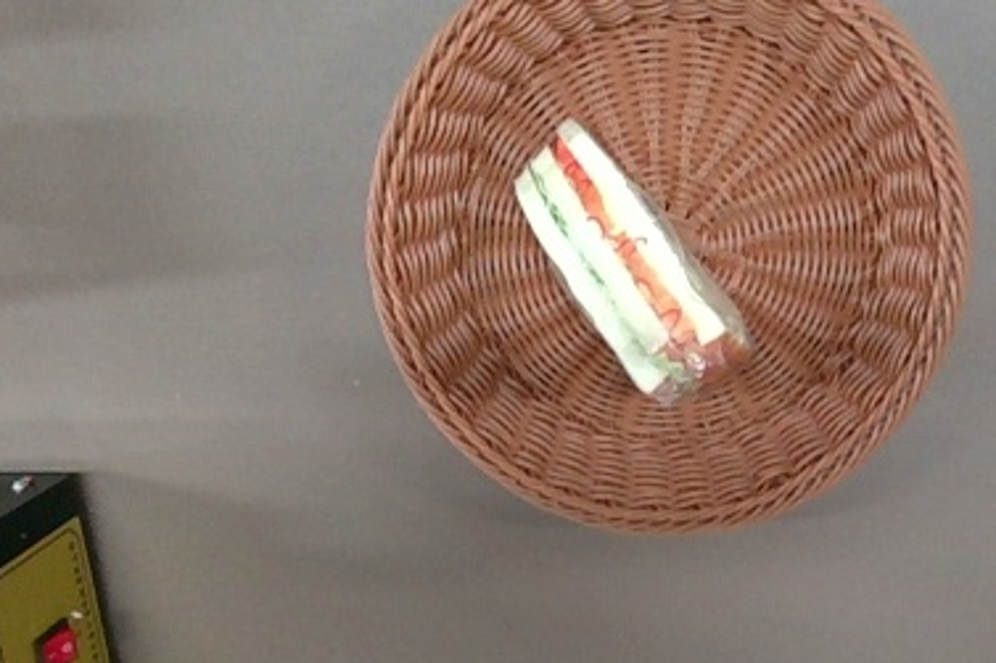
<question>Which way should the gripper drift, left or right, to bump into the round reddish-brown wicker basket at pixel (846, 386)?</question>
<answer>right</answer>
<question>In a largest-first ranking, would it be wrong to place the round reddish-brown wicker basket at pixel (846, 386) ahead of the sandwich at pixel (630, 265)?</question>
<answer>no</answer>
